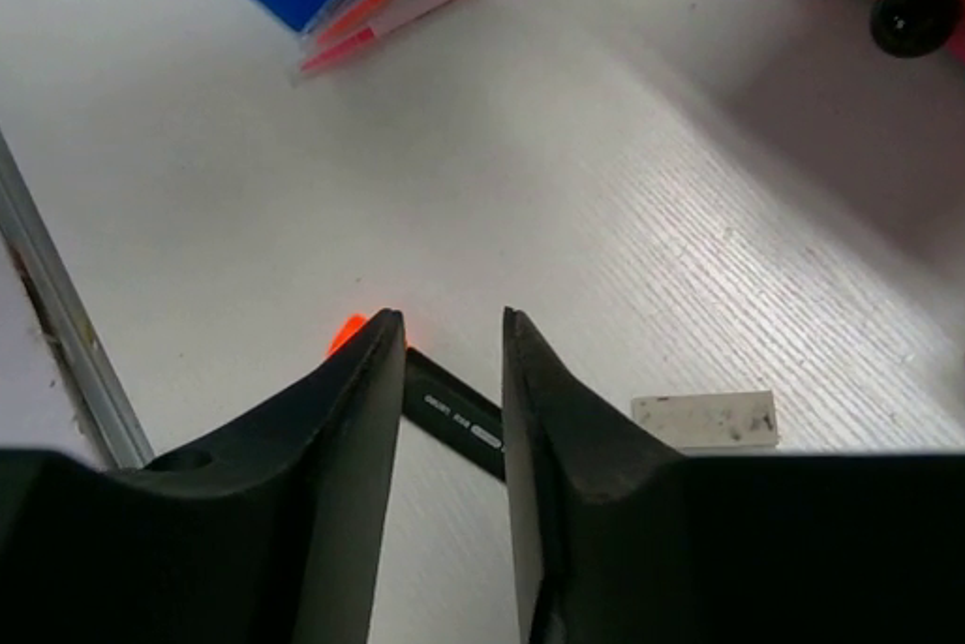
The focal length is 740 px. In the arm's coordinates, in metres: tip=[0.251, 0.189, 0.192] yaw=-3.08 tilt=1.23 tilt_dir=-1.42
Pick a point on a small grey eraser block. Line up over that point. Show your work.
Small grey eraser block: at (684, 421)
Spot straight below the gripper: (577, 416)
Error right in the picture ≈ 0.044 m
Error up in the picture ≈ -0.004 m
Picture right, in the arm's axes = (cos(yaw), sin(yaw)) = (cos(-3.08), sin(-3.08)) = (-0.998, -0.062)
Picture up, in the arm's axes = (-sin(yaw), cos(yaw)) = (0.062, -0.998)
Move = error right × picture right + error up × picture up = 0.044 × (-0.998, -0.062) + (-0.004) × (0.062, -0.998) = (-0.044, 0.001) m
Target = tip + move = (0.251, 0.189) + (-0.044, 0.001) = (0.207, 0.190) m
Length of the move = √((-0.044)² + 0.001²) = 0.044 m
Lined up before moving (within 0.02 m)? 0.044 ≥ 0.02, so no
